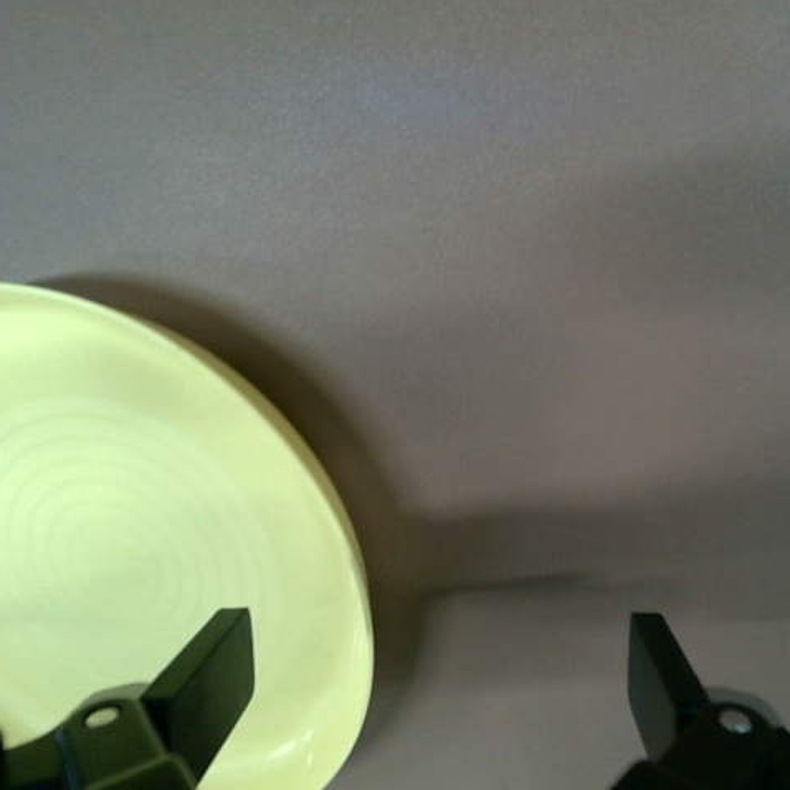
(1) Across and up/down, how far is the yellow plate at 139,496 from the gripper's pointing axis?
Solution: left by 9.2 cm; up by 2.7 cm
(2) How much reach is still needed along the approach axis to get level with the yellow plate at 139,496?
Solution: 2.7 cm
